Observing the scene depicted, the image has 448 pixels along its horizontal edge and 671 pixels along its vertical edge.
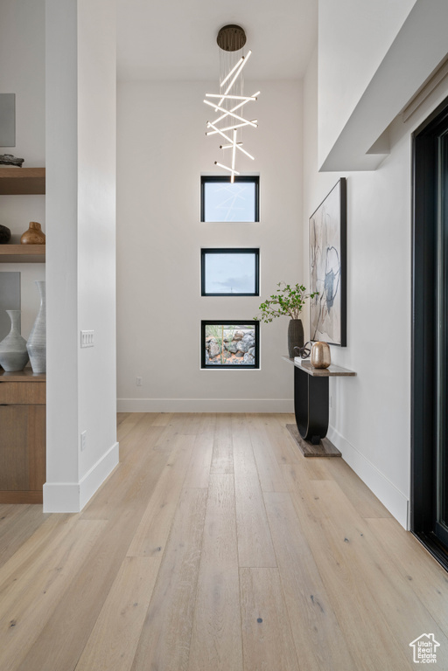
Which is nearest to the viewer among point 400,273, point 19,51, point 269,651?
point 269,651

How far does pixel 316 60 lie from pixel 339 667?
511cm

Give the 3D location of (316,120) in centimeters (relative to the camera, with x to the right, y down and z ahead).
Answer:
(94, -219, 433)

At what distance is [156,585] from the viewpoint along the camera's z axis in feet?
5.53

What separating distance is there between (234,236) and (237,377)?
1.69m

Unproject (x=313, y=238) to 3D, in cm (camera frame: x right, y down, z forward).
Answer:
(93, -101, 445)

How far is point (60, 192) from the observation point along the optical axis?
241 cm

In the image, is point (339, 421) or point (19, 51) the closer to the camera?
point (19, 51)

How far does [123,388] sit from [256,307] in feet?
6.16

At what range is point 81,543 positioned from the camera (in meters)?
2.03

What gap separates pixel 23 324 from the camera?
2.91 m

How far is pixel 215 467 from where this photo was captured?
3146 millimetres

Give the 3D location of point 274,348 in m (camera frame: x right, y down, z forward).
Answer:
(0.60, 0.15, 5.12)

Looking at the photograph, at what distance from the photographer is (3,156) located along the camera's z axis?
2.68m

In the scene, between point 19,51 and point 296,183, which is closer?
point 19,51

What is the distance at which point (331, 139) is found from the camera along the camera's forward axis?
90.2 inches

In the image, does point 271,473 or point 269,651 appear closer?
point 269,651

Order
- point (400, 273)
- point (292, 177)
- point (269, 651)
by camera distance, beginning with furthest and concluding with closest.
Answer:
point (292, 177) → point (400, 273) → point (269, 651)

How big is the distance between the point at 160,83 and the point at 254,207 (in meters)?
1.83

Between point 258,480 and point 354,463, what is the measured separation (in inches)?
29.4

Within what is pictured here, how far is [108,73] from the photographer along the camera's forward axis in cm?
302

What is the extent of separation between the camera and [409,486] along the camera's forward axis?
2.16m

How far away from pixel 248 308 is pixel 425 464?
129 inches
